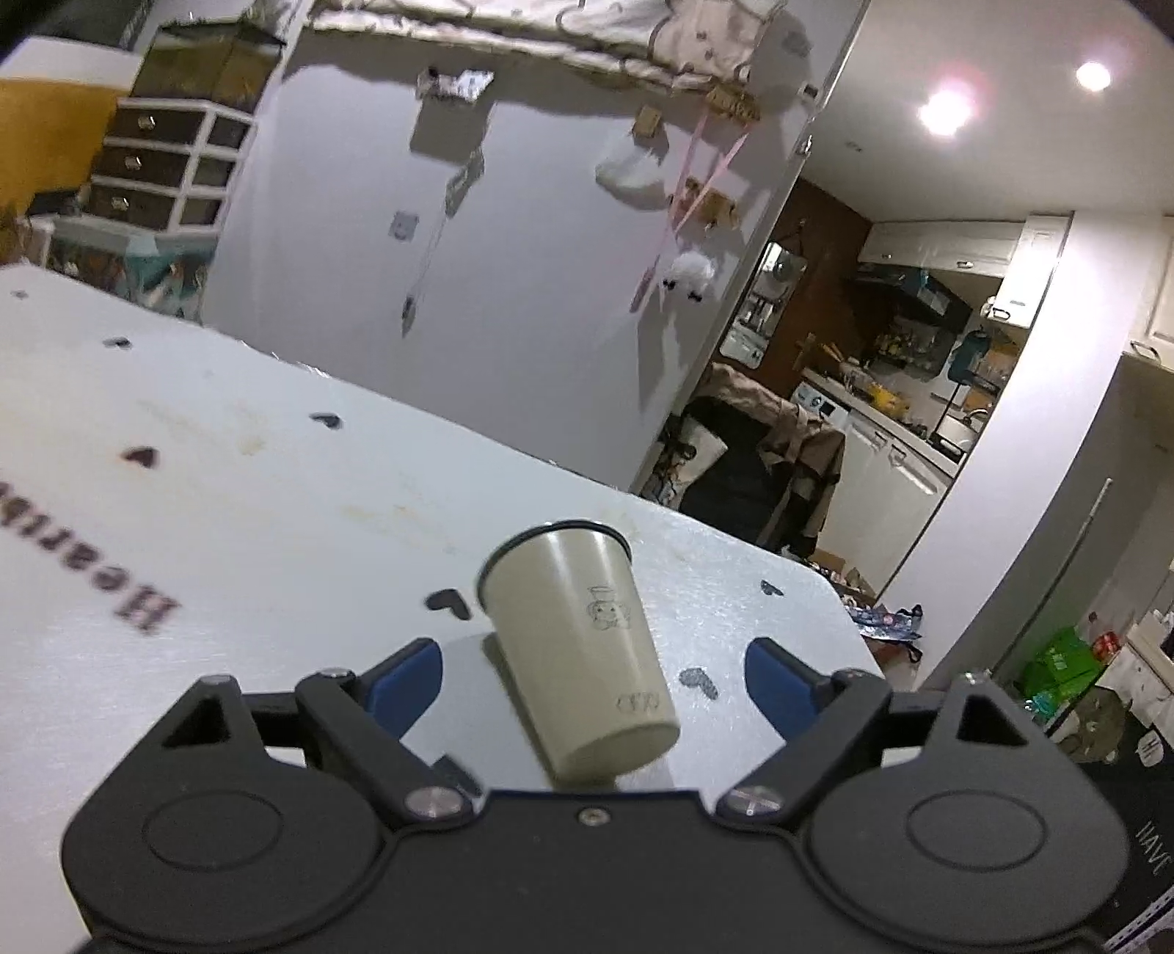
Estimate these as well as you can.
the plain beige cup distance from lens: 9.4 inches
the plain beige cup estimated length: 4.8 inches
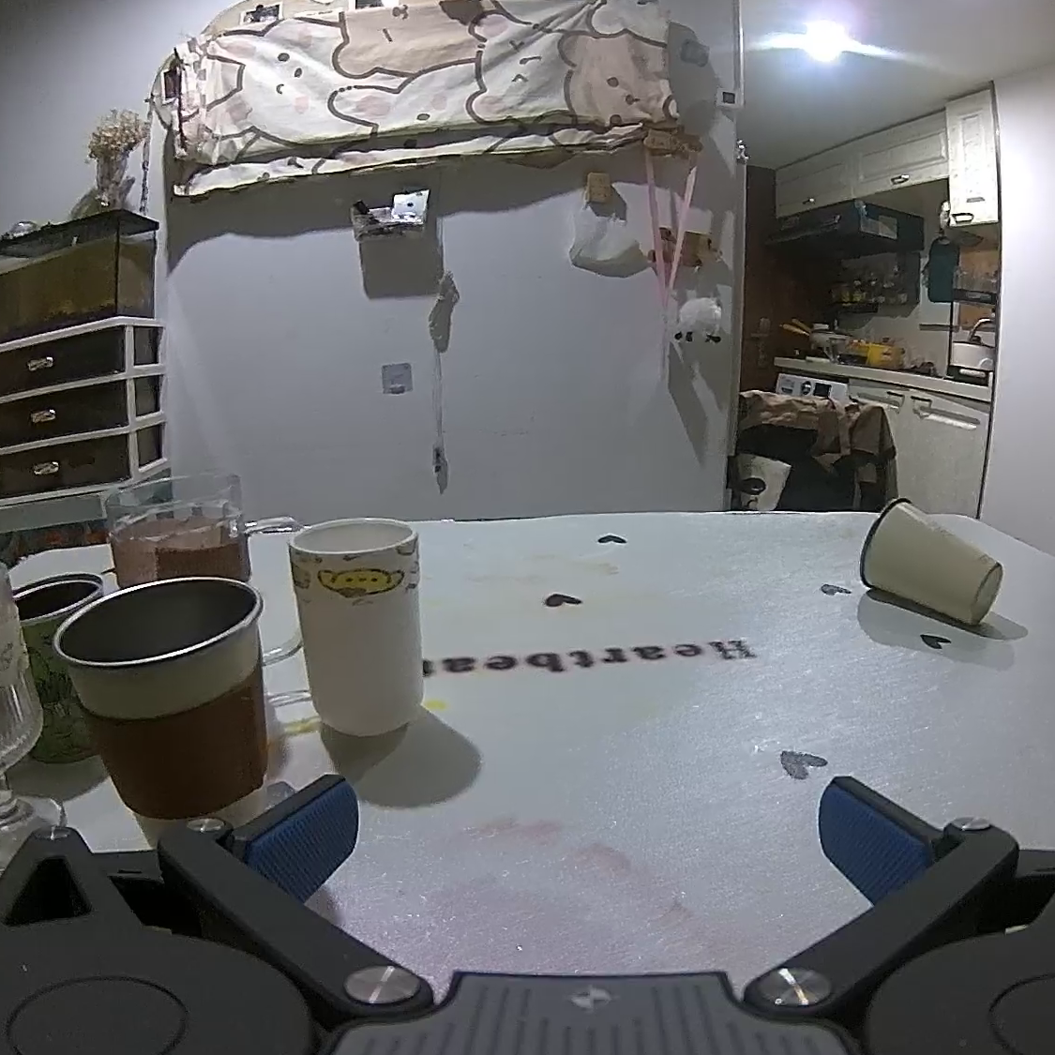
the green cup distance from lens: 12.4 inches
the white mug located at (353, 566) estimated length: 4.4 inches
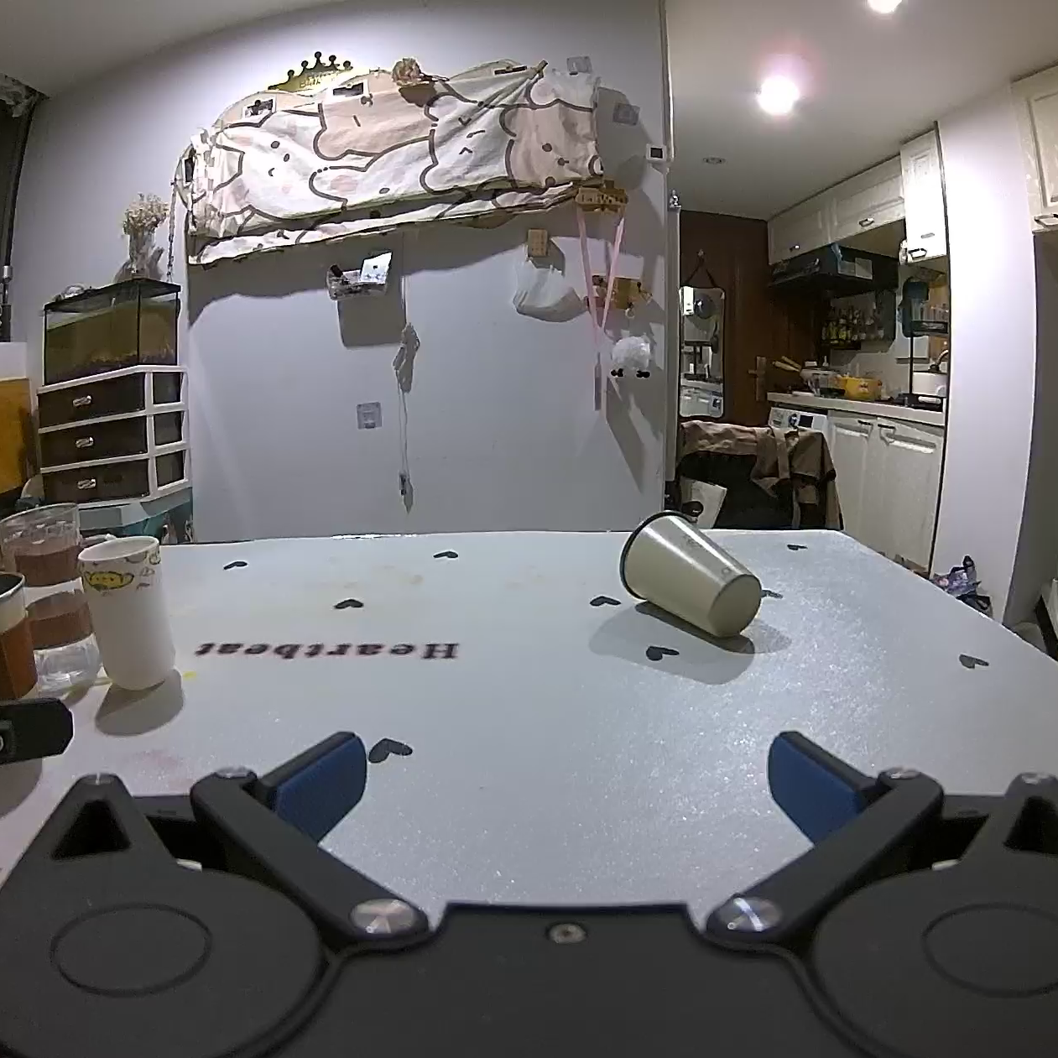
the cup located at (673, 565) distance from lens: 19.7 inches
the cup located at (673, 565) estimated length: 4.9 inches
